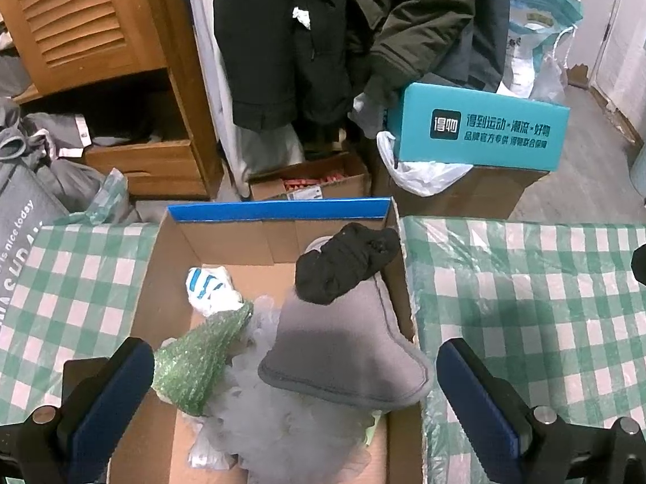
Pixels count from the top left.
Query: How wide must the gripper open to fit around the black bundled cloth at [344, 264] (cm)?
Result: about 4.1 centimetres
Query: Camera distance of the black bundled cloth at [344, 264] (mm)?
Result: about 247 millimetres
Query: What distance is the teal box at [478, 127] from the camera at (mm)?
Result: about 512 millimetres
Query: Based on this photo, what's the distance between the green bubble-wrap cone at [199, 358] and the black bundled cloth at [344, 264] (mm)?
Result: about 135 millimetres
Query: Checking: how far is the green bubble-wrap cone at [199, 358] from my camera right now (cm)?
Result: about 25.9 centimetres
